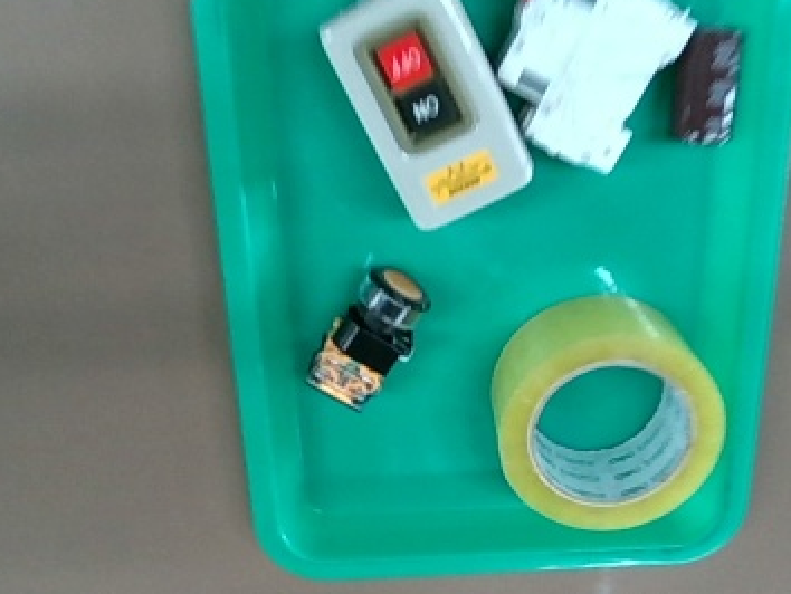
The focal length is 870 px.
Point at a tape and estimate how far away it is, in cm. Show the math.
Position in the image: (631, 483)
Edges: (593, 298), (626, 528)
Size in pixels = √((626 - 593)² + (528 - 298)²) = 232 px
Real size ≈ 11.9 cm
Distance = focal length · real size / size in pixels = 870 · 11.9 / 232 = 44.6 cm
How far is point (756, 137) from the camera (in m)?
0.409
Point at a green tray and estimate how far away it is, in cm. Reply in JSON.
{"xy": [387, 490], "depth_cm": 48.4}
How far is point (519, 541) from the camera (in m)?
0.488
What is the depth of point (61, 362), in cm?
45.2
